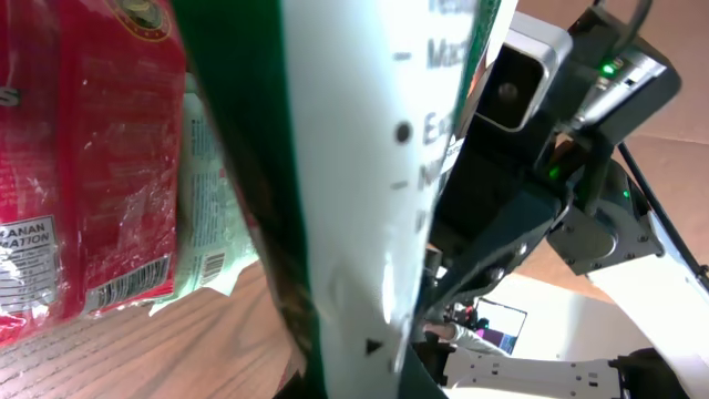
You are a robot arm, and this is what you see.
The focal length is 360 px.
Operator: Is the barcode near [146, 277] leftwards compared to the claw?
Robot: yes
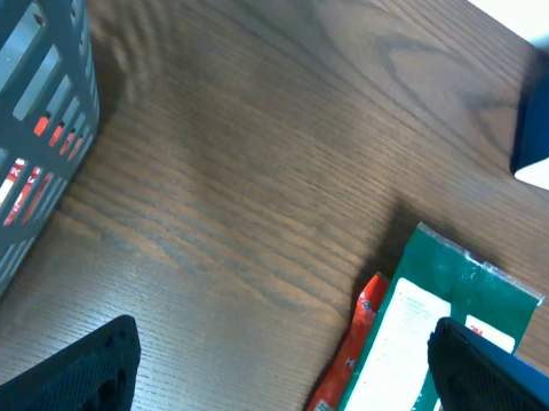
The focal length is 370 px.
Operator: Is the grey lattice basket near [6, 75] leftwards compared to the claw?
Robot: yes
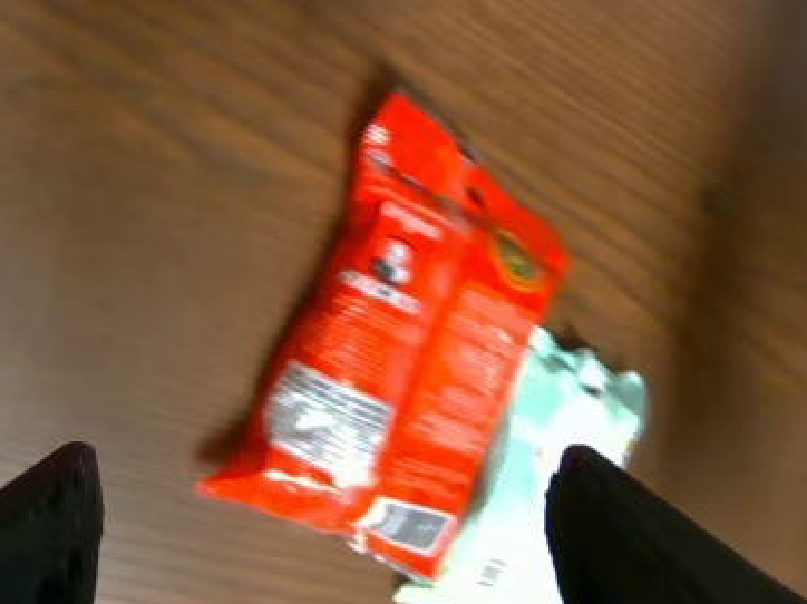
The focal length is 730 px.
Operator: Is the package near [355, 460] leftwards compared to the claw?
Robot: no
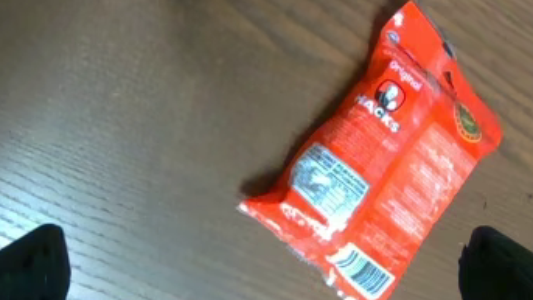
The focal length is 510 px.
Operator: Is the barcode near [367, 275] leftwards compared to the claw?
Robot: no
